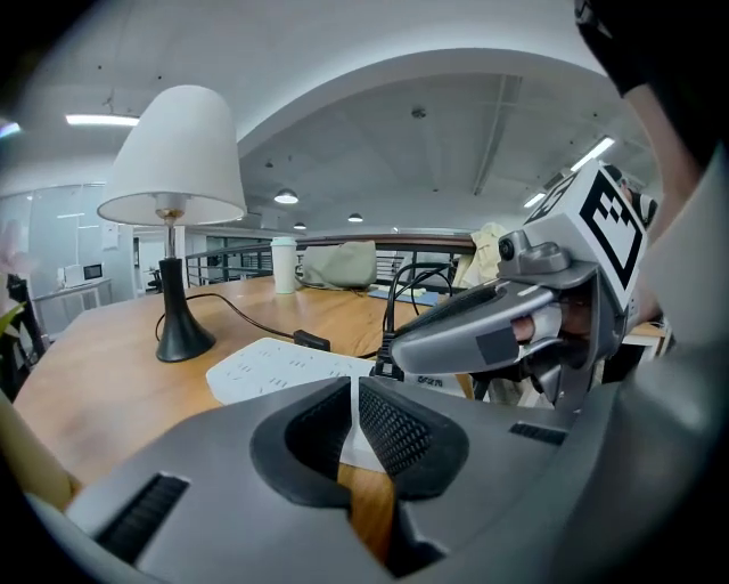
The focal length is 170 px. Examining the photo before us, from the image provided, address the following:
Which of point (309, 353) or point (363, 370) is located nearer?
point (363, 370)

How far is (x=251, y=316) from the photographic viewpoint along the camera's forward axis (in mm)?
336

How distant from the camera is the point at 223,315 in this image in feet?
1.076

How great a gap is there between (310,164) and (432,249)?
13.117 ft

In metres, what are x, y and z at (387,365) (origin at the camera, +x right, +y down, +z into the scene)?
(0.019, 0.052, 0.116)

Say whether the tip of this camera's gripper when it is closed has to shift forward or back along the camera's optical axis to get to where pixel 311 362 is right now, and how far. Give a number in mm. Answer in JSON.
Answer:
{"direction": "forward", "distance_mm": 44}

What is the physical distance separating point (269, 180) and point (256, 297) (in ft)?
15.905

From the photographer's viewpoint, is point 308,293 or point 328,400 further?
point 308,293

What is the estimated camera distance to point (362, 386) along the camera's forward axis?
99mm

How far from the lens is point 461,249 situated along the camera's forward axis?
0.639 meters

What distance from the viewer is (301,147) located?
266.5cm

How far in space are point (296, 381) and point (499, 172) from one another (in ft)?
17.489

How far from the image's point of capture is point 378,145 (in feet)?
8.706

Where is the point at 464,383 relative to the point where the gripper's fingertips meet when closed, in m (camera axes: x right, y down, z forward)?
(0.108, 0.049, 0.053)

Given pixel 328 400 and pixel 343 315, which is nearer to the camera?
pixel 328 400

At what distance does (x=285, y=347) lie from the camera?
17.7cm

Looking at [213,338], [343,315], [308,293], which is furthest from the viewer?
[308,293]

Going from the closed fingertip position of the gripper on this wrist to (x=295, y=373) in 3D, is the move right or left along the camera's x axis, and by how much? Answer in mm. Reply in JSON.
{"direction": "left", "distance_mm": 65}

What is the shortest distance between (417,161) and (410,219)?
2104 mm

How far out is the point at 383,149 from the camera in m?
2.777

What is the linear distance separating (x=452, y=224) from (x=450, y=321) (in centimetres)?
584.5

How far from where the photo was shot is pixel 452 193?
414.5 centimetres

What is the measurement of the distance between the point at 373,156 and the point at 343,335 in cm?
400.2

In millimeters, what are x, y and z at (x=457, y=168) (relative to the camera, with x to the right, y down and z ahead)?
(2180, -2823, 3092)

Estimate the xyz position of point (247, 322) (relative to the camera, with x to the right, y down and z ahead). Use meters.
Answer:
(-0.228, 0.059, 0.306)

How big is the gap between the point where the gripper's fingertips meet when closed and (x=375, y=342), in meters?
0.149

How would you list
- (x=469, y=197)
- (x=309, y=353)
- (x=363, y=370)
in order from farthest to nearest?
(x=469, y=197), (x=309, y=353), (x=363, y=370)
